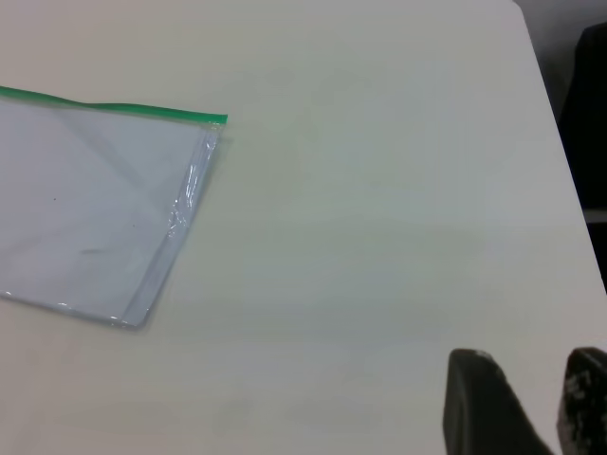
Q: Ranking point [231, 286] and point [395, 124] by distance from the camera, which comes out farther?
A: Point [395, 124]
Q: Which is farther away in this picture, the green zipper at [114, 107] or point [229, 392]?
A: The green zipper at [114, 107]
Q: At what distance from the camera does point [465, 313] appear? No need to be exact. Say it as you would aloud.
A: Fifty centimetres
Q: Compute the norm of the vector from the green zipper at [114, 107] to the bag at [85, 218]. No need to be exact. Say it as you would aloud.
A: Fourteen centimetres
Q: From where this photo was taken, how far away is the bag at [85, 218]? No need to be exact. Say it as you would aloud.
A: Fifty-five centimetres
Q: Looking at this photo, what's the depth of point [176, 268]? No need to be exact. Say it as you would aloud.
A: Fifty-two centimetres
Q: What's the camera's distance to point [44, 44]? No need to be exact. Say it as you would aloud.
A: Sixty-seven centimetres
